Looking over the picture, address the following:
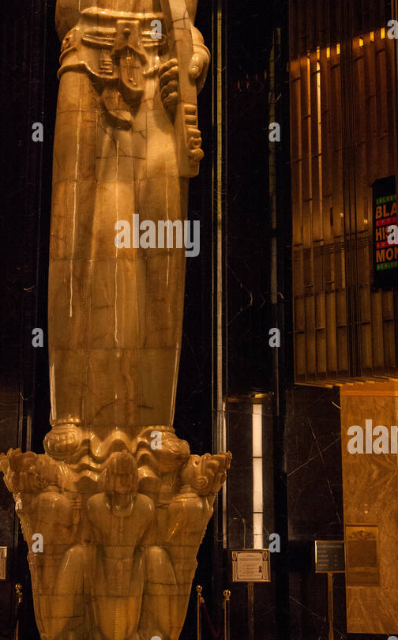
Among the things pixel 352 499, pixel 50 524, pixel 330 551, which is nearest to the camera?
pixel 50 524

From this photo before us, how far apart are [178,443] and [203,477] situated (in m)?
0.47

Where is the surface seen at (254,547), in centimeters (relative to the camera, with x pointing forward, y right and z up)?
(1476, 73, -298)

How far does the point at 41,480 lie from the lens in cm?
1202

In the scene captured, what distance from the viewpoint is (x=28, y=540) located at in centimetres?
1228

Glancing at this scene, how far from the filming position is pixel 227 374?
14985 millimetres

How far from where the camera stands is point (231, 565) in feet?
46.2

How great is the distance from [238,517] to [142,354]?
3.18 meters

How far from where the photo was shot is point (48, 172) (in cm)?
1526

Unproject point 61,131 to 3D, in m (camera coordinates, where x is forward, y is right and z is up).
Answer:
(13.19, -1.66, 2.27)

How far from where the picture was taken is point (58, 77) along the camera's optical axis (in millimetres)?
13956

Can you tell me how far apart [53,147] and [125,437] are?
4.20 metres

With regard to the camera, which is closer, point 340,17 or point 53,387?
point 53,387

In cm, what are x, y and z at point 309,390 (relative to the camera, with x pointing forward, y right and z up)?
(1547, 153, -98)

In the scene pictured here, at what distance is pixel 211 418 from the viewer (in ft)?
48.8

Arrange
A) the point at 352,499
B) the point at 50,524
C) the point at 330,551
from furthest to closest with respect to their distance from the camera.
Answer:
the point at 352,499 > the point at 330,551 > the point at 50,524

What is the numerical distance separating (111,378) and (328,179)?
520 cm

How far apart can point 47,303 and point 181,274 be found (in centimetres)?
207

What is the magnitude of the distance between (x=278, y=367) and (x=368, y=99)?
4044 millimetres

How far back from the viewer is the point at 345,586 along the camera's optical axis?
52.2 ft

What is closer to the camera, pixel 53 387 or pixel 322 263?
pixel 53 387

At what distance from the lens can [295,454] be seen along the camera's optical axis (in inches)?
597
